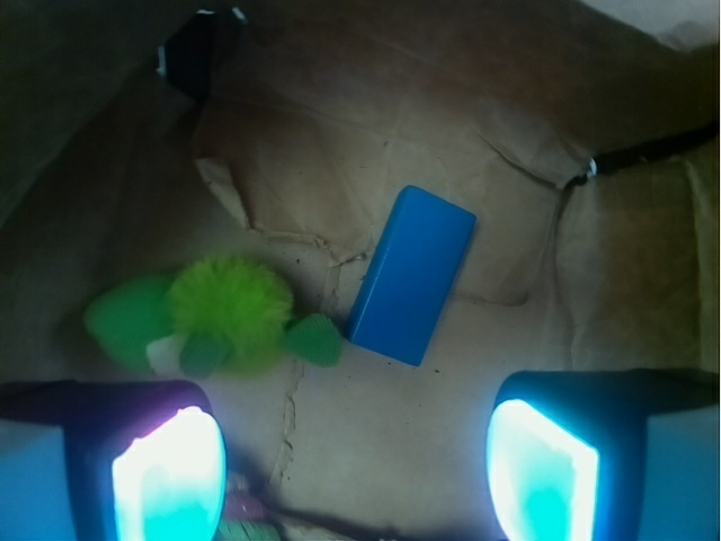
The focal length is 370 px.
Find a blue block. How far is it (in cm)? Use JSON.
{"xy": [411, 275], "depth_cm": 13.6}
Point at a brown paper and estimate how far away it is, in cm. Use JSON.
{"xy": [451, 112], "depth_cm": 15.1}
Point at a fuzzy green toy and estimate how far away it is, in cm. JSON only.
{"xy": [230, 315], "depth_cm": 11.0}
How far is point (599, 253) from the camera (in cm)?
13.9
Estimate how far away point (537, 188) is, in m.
0.155
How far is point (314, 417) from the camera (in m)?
0.145
